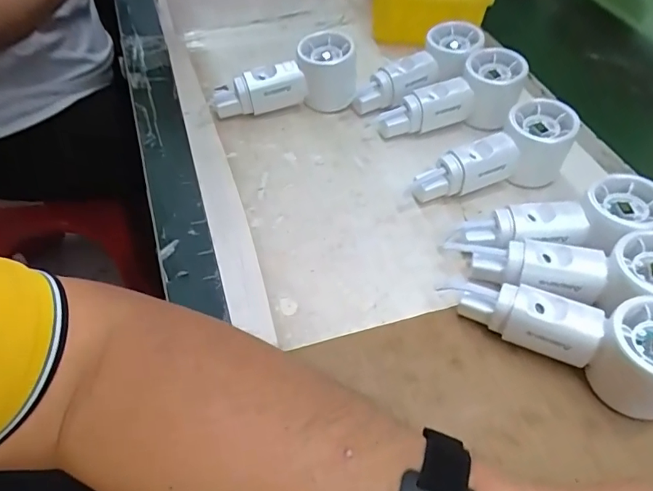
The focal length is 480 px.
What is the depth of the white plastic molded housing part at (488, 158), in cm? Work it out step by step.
Edge pixels: (420, 203), (566, 104)
Actual size ≈ 15.7 cm
Size in the image = √((566 − 420)² + (203 − 104)²) = 176 px
Depth = focal length × actual size ÷ size in the image = 480 × 15.7 ÷ 176 = 42.8 cm
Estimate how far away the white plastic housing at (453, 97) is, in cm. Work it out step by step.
Edge pixels: (384, 138), (518, 53)
Actual size ≈ 15.9 cm
Size in the image = √((518 − 384)² + (138 − 53)²) = 159 px
Depth = focal length × actual size ÷ size in the image = 480 × 15.9 ÷ 159 = 48.0 cm
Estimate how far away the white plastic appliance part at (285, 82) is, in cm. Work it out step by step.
Edge pixels: (212, 95), (355, 87)
Actual size ≈ 14.4 cm
Size in the image = √((355 − 212)² + (95 − 87)²) = 143 px
Depth = focal length × actual size ÷ size in the image = 480 × 14.4 ÷ 143 = 48.3 cm
